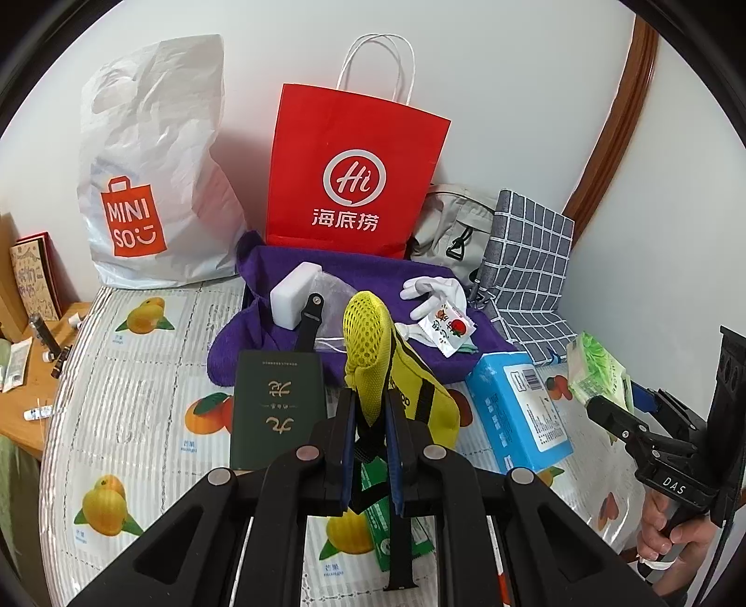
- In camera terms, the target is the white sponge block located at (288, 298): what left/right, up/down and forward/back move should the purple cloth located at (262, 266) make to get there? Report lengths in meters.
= right: 0.062, then down: 0.053, then back: 0.073
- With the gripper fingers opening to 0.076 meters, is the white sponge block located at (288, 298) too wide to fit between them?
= No.
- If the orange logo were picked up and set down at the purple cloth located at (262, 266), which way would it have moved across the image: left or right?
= right
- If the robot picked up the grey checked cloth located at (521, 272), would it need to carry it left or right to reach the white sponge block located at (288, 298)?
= left
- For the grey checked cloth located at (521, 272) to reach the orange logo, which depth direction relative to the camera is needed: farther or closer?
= closer
